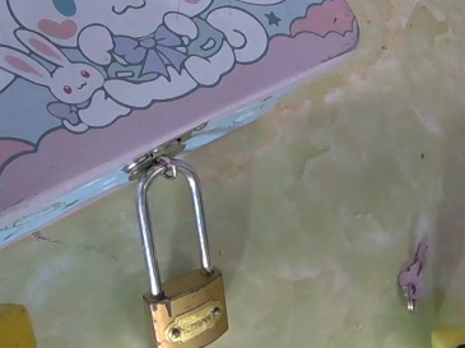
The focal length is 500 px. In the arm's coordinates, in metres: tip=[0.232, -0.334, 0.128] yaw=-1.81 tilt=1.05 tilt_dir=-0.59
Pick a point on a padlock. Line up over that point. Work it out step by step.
Padlock: at (185, 314)
Spot straight below the gripper: (124, 336)
Offset right in the image ≈ 0.016 m
Offset up in the image ≈ 0.007 m
Image right, in the arm's axes = (cos(yaw), sin(yaw)) = (cos(-1.81), sin(-1.81)) = (-0.237, -0.972)
Image up, in the arm's axes = (-sin(yaw), cos(yaw)) = (0.972, -0.237)
Move = offset right × image right + offset up × image up = 0.016 × (-0.237, -0.972) + 0.007 × (0.972, -0.237) = (0.003, -0.017) m
Goal = tip + move = (0.232, -0.334) + (0.003, -0.017) = (0.235, -0.351) m
Distance to move = √(0.003² + (-0.017)²) = 0.017 m
Lined up before the move (within 0.02 m)? 0.017 < 0.02, so yes
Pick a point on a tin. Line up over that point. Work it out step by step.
Tin: at (97, 31)
Spot straight below the gripper: (124, 336)
Offset right in the image ≈ -0.038 m
Offset up in the image ≈ 0.072 m
Image right, in the arm's axes = (cos(yaw), sin(yaw)) = (cos(-1.81), sin(-1.81)) = (-0.237, -0.972)
Image up, in the arm's axes = (-sin(yaw), cos(yaw)) = (0.972, -0.237)
Move = offset right × image right + offset up × image up = -0.038 × (-0.237, -0.972) + 0.072 × (0.972, -0.237) = (0.079, 0.020) m
Goal = tip + move = (0.232, -0.334) + (0.079, 0.020) = (0.311, -0.314) m
Distance to move = √(0.079² + 0.020²) = 0.081 m
Lined up before the move (within 0.02 m)? 0.081 ≥ 0.02, so no
